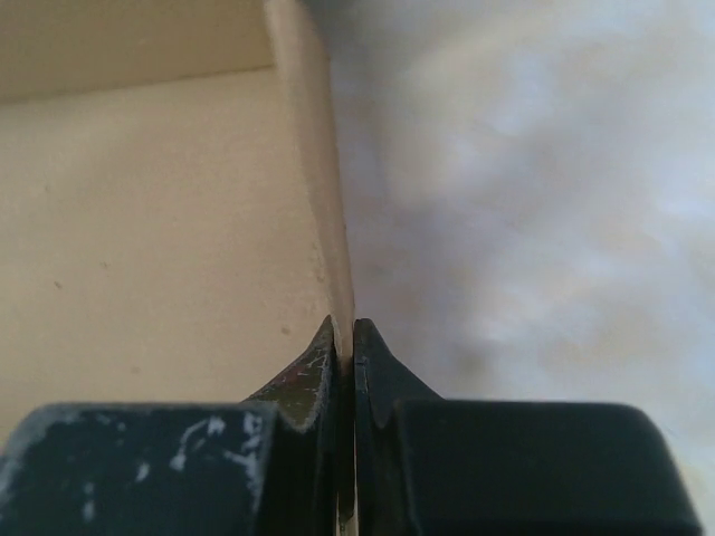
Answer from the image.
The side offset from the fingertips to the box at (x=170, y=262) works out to 6.8 cm to the left.
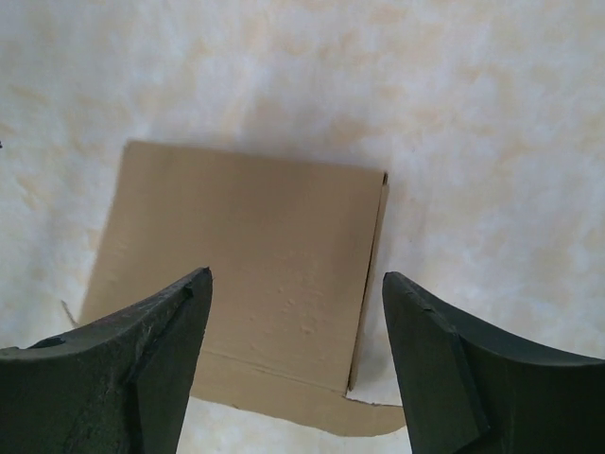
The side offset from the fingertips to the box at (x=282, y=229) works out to 1.4 cm to the left.
